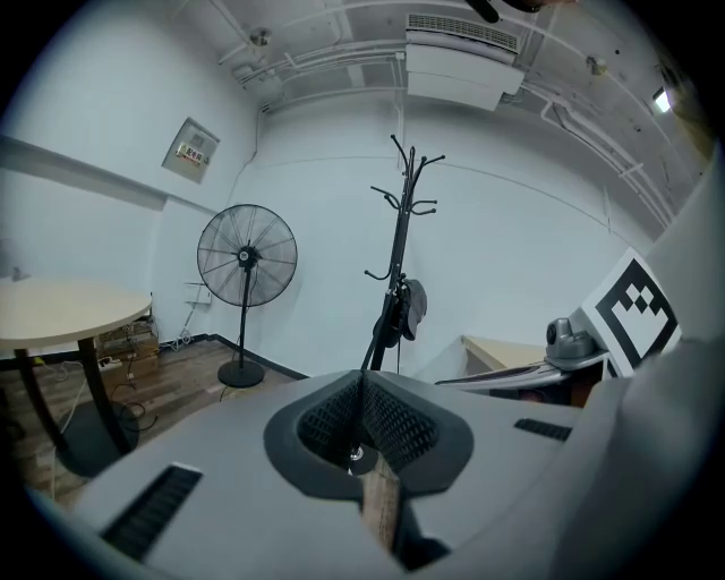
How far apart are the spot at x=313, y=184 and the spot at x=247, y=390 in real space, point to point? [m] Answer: Around 1.98 metres.
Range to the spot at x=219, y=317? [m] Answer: Around 1.73 metres.
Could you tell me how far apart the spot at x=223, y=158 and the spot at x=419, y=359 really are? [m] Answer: Around 2.90 metres.
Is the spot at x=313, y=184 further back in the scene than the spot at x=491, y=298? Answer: Yes.
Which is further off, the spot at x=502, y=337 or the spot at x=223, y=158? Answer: The spot at x=223, y=158.
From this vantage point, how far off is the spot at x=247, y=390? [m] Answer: Around 1.14 metres.
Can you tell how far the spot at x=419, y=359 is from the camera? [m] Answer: Around 1.29 metres.
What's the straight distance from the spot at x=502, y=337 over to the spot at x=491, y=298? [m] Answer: Around 0.34 metres.
